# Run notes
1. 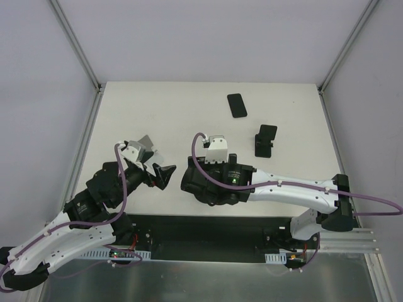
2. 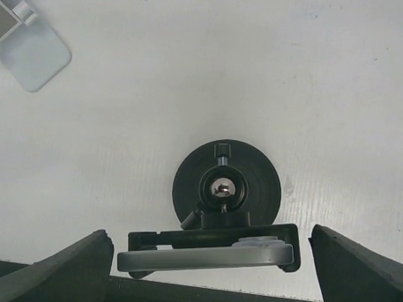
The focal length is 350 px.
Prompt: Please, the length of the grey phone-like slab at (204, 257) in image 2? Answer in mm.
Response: around 74 millimeters

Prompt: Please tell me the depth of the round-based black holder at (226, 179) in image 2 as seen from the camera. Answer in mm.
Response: around 191 millimeters

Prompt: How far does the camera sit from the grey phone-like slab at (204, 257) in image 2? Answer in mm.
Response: around 141 millimeters

